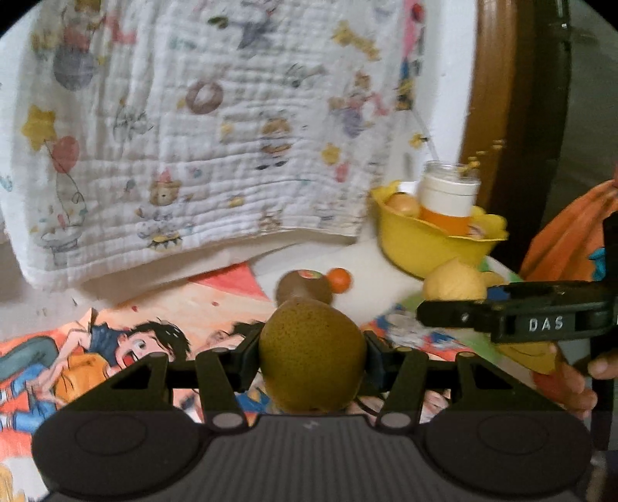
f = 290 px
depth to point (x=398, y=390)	2.9 inches.
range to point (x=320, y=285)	12.0 inches.
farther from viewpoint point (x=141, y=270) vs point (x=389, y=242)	Point (x=389, y=242).
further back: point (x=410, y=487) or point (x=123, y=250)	Point (x=123, y=250).
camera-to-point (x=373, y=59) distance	10.9 inches.
